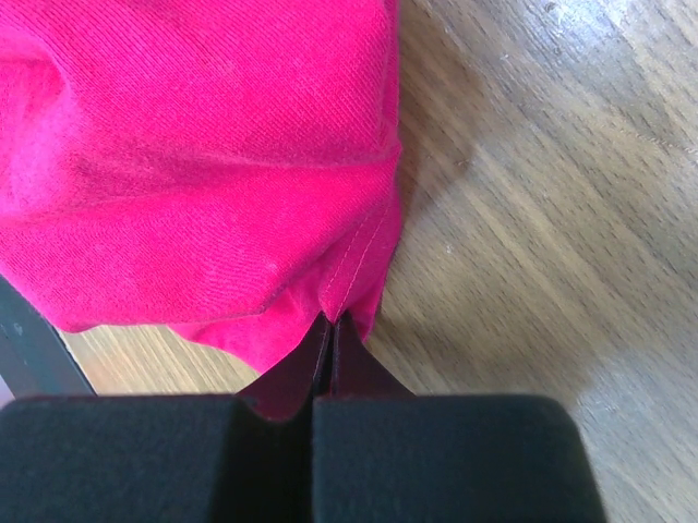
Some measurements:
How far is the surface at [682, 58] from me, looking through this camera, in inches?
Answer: I'd estimate 3 in.
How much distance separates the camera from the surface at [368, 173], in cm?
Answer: 9 cm, roughly.
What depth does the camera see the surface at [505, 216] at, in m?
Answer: The surface at [505, 216] sits about 0.12 m away.
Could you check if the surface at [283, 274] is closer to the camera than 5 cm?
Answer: Nope
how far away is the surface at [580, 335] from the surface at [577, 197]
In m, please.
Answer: Around 0.04 m, point to point.
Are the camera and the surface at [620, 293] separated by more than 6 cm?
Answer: Yep
